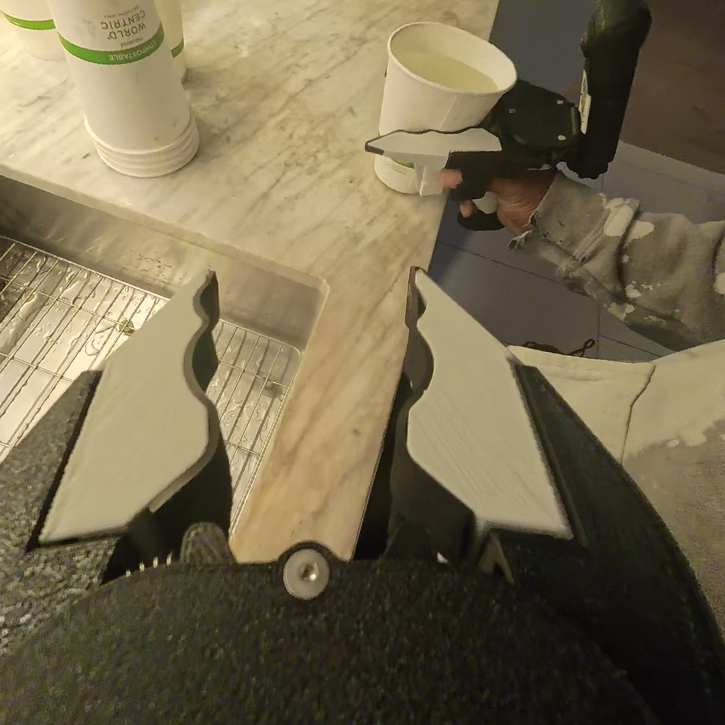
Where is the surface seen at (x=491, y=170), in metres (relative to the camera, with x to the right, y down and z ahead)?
(0.098, -0.152, 0.308)

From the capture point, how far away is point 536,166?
309 millimetres

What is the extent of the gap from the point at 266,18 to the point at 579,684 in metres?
0.59

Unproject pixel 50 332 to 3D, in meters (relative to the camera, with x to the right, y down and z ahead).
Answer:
(-0.359, -0.037, 0.423)

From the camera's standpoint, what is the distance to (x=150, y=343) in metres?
0.09

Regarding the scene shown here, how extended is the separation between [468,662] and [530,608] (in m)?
0.01

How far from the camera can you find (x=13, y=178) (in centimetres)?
31.0

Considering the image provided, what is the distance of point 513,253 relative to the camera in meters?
1.50

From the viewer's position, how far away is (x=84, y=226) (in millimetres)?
356

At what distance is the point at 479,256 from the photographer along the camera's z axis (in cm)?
146.5

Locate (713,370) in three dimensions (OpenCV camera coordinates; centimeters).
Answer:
(19.5, 0.1, 25.2)

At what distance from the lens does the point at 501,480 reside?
0.07m

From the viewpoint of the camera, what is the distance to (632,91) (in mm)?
1987

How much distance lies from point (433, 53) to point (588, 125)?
0.13 metres

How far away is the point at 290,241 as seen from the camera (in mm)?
330

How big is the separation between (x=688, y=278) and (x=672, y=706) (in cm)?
36.4

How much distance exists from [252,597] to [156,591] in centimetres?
1.2
